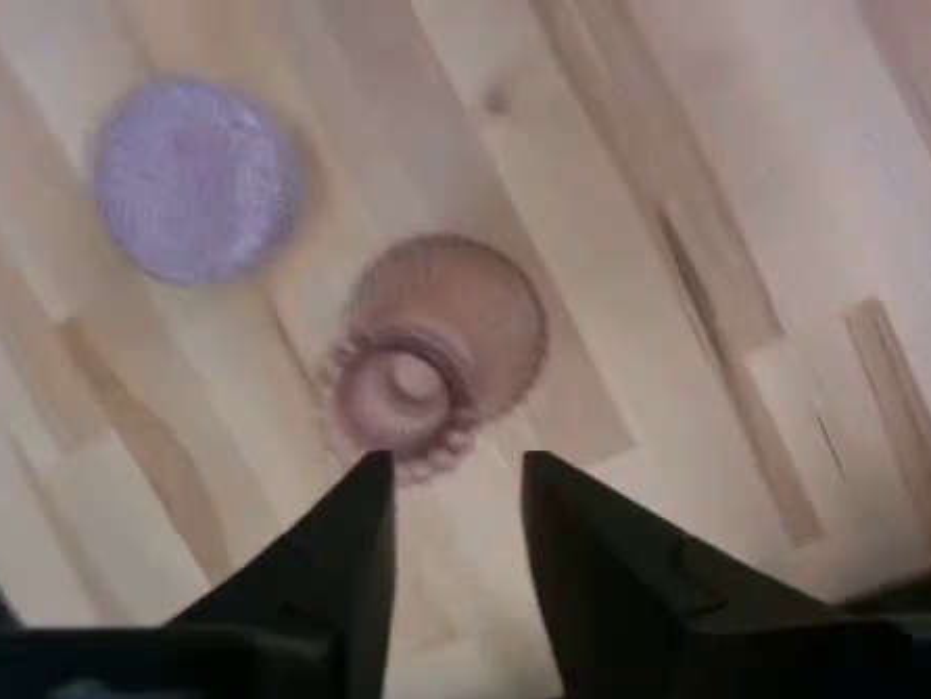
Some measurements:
**Question:** How wide is the purple puck located at x=197, y=178, so I know how far to open the claw? In m, please. A rough figure will do. Number only.
**Answer:** 0.06

**Question:** distance from camera to the purple puck located at x=197, y=178? In m, please. A rough figure will do. Number only.
**Answer:** 0.20

